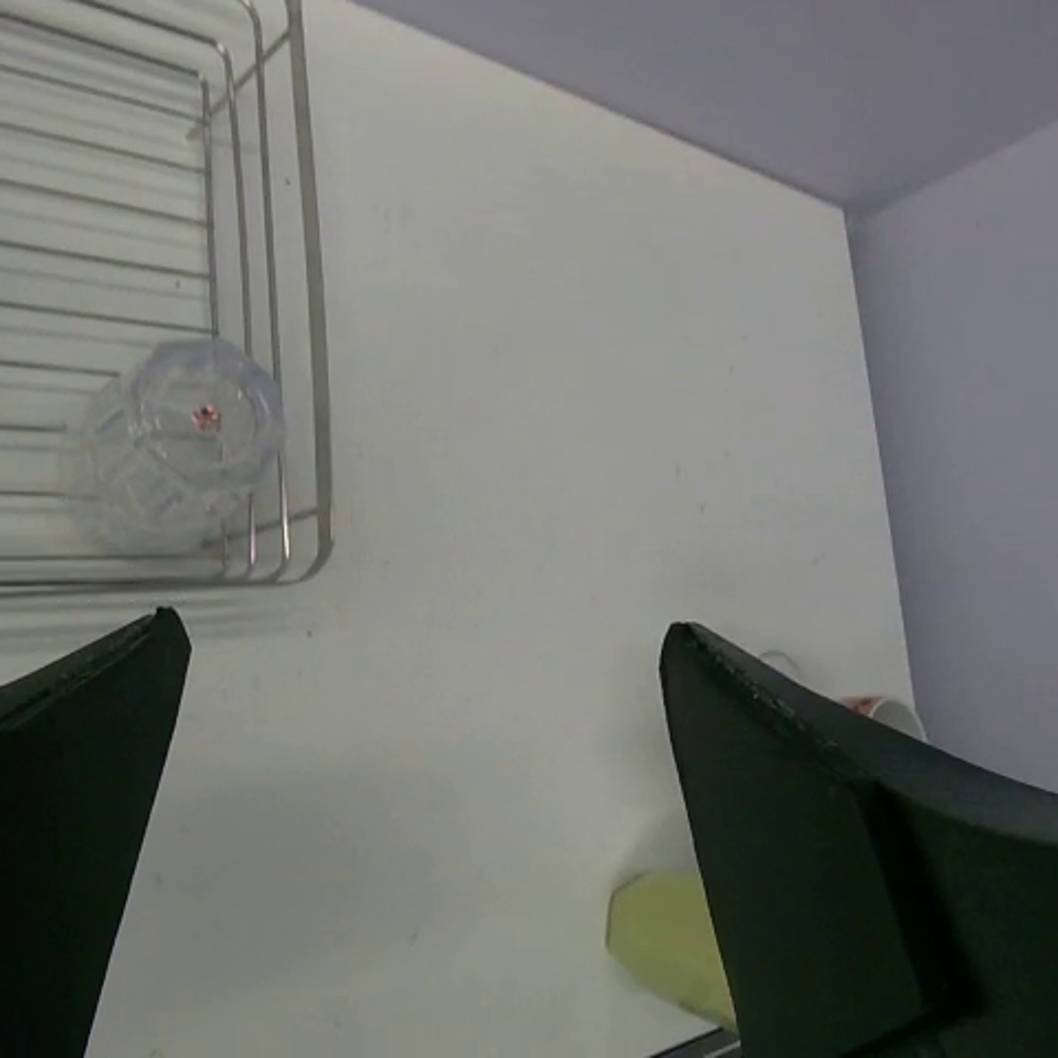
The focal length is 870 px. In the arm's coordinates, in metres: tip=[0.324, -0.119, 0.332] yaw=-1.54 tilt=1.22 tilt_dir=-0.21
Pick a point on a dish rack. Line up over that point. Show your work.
Dish rack: at (20, 192)
Spot straight below the gripper: (66, 715)
Gap right in the image ≈ -0.057 m
Gap up in the image ≈ 0.254 m
Image right, in the arm's axes = (cos(yaw), sin(yaw)) = (cos(-1.54), sin(-1.54)) = (0.031, -1.000)
Image up, in the arm's axes = (-sin(yaw), cos(yaw)) = (1.000, 0.031)
Move = gap right × image right + gap up × image up = -0.057 × (0.031, -1.000) + 0.254 × (1.000, 0.031) = (0.252, 0.065) m
Target = tip + move = (0.324, -0.119) + (0.252, 0.065) = (0.576, -0.054) m
Distance to move = √(0.252² + 0.065²) = 0.260 m
Already lined up (within 0.02 m)? 0.260 ≥ 0.02, so no
